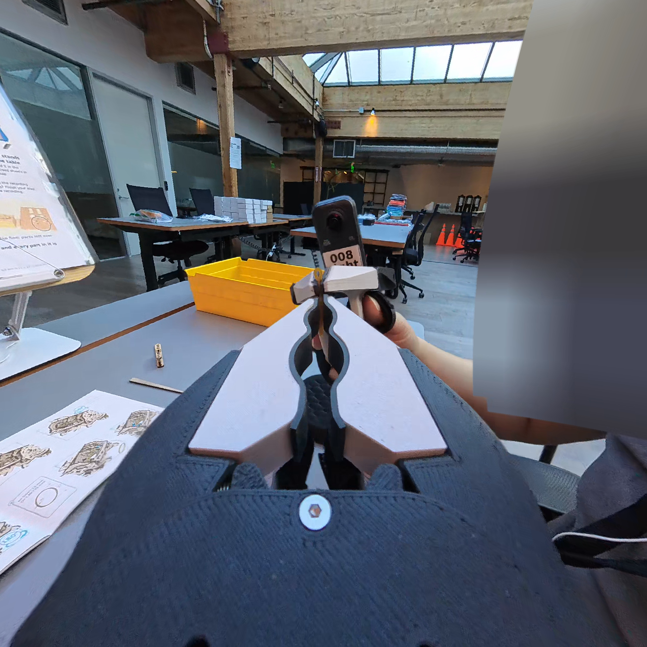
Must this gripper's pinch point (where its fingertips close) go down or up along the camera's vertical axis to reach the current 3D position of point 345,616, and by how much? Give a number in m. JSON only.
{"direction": "down", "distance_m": 0.057}

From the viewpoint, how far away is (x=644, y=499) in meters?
0.193

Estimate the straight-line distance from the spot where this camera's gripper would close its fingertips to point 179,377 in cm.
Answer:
37.4

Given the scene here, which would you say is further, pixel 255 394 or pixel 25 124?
pixel 25 124

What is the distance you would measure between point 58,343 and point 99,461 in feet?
1.084

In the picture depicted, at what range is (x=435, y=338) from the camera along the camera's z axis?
2.434 m

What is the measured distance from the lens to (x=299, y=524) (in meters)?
0.049

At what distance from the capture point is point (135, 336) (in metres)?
0.537

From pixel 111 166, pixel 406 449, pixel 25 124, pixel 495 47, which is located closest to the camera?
pixel 406 449

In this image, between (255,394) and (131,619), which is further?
(255,394)

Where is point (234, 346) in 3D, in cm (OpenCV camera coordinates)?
(-17.6, 4.5, 53.4)

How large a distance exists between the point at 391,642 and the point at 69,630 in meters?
0.045

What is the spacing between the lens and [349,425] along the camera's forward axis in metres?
0.070

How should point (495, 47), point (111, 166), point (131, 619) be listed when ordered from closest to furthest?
point (131, 619), point (111, 166), point (495, 47)

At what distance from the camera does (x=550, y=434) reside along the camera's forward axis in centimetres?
34.1

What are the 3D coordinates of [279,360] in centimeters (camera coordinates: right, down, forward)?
(-1.5, 1.2, 9.2)

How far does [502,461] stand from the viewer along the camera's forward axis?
0.062 meters

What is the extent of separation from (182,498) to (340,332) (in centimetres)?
6.8

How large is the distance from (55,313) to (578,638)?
326.3 cm

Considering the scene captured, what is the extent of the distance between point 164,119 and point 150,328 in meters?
5.741

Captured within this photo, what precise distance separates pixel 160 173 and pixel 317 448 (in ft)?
19.224

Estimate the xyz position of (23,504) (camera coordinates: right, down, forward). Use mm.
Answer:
(-269, 162, 243)

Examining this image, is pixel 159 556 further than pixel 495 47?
No

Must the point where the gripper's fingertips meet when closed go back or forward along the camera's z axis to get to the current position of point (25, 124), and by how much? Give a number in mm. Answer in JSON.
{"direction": "forward", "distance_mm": 265}

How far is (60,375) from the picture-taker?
410 millimetres

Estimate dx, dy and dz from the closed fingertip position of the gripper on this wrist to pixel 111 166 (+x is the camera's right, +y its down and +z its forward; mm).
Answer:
(-3072, -2254, 3773)

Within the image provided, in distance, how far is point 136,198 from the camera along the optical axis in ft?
8.744
